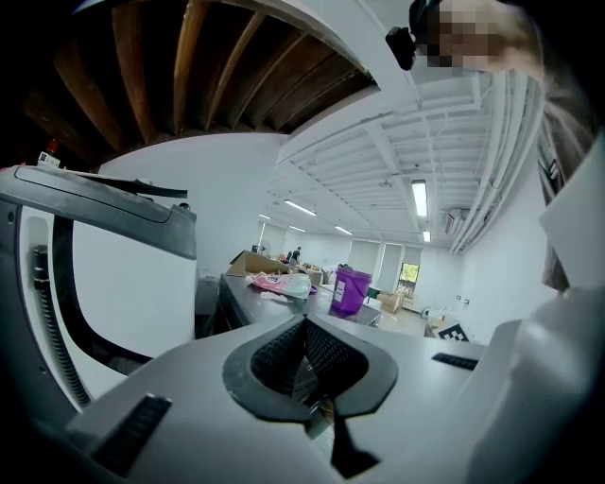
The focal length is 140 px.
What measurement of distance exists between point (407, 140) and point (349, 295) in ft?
6.28

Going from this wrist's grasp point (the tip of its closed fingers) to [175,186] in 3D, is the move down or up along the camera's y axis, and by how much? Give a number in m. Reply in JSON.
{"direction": "up", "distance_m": 0.552}

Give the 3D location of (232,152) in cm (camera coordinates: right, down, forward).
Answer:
(-72.2, -94.5, 124.6)

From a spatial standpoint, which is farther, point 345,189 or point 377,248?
point 377,248

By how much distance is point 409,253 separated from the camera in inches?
159.74

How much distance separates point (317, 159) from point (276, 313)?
2.39 m

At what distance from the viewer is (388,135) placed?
1.30m

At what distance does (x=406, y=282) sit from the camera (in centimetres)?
399.8

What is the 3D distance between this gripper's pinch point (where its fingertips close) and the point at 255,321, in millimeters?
269

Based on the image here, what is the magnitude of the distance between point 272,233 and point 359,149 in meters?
3.76

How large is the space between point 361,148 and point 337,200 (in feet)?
5.63

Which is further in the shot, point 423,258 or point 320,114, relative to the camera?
point 423,258

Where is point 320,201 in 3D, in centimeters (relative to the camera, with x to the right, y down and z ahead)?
(50.1, -111.7, 368.3)

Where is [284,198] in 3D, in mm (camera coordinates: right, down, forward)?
(-497, -1271, 3834)

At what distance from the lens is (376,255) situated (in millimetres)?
4384

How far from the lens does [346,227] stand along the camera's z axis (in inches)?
176.51

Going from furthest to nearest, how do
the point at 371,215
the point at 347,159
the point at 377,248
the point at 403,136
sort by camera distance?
the point at 377,248 > the point at 371,215 > the point at 347,159 > the point at 403,136

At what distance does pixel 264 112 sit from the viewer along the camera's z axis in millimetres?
1073

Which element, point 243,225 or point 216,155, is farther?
point 243,225

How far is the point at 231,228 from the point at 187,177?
654 millimetres

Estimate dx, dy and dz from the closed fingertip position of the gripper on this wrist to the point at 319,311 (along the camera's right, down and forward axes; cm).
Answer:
(5.3, 18.8, 36.8)

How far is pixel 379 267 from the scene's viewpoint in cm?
430.7

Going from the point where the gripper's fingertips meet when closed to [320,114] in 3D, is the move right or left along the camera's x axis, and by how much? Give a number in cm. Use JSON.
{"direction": "right", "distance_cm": 19.0}

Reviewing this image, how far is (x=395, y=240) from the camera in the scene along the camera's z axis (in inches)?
166.34

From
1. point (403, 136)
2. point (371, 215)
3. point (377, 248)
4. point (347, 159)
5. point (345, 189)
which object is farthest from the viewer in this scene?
point (377, 248)

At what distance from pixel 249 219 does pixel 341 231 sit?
3578mm

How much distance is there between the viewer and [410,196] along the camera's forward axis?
212.7cm
